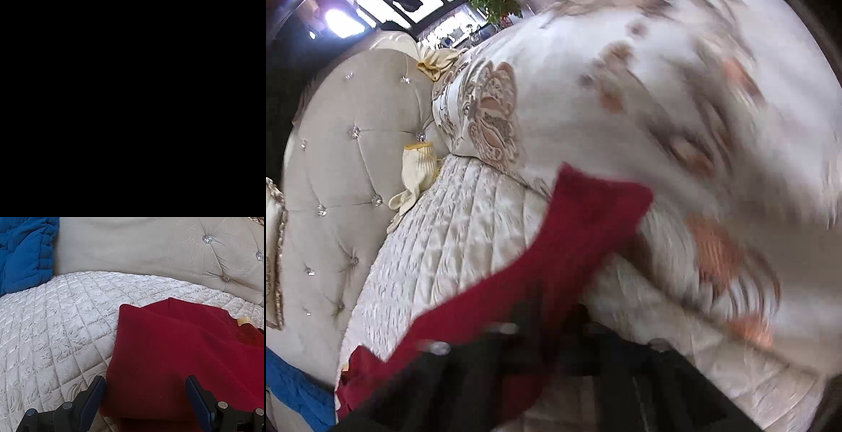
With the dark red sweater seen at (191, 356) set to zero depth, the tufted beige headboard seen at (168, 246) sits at 17.1 centimeters.
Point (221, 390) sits 10.5 centimeters from the camera.
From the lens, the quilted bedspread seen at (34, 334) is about 19.6 centimeters away.
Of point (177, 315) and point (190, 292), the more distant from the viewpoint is point (190, 292).
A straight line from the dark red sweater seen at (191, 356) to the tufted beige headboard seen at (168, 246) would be 29.3 centimeters long.
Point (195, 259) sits 29.9 centimeters from the camera.
